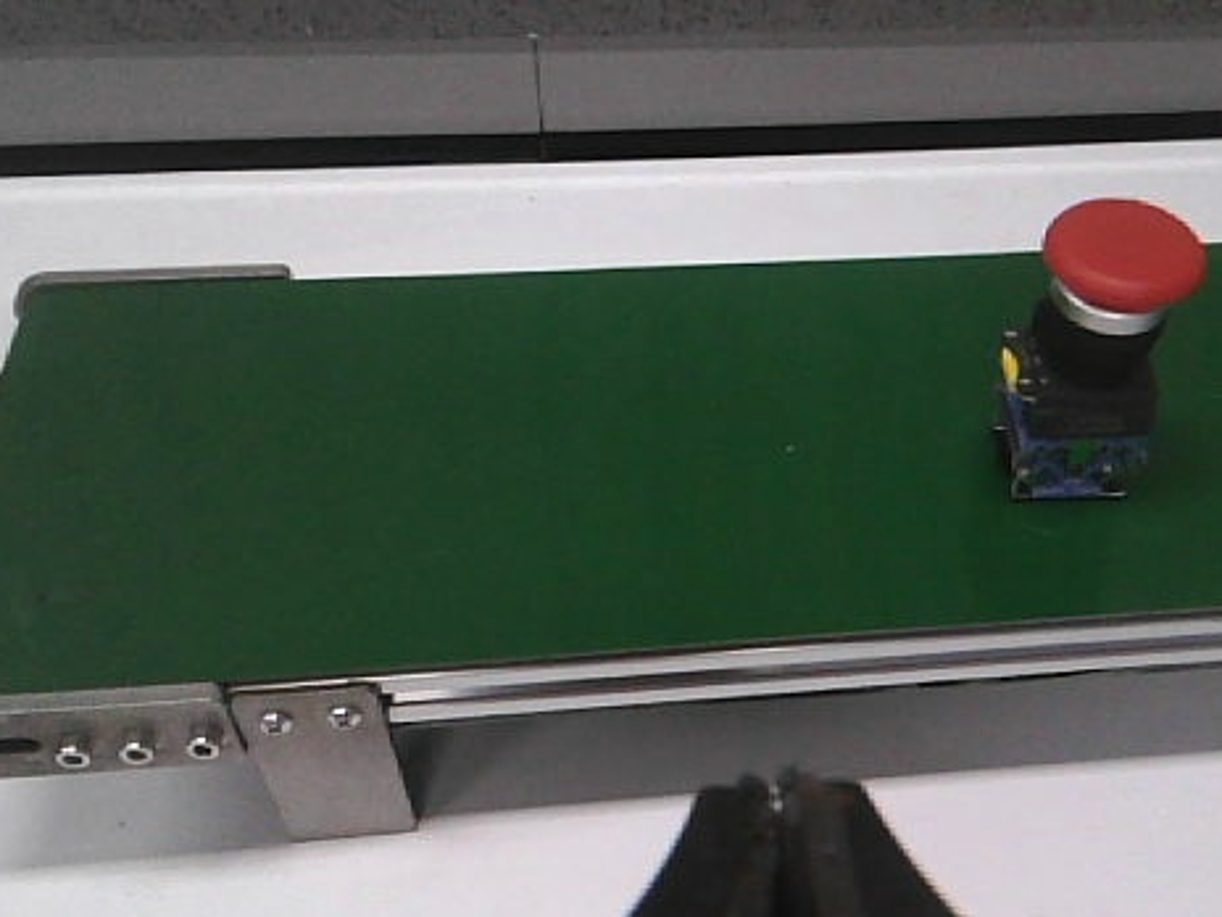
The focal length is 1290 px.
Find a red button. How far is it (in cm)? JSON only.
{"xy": [1128, 256], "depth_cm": 31.4}
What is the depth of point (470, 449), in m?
0.354
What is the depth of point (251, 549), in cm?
32.7
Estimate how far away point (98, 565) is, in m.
0.321
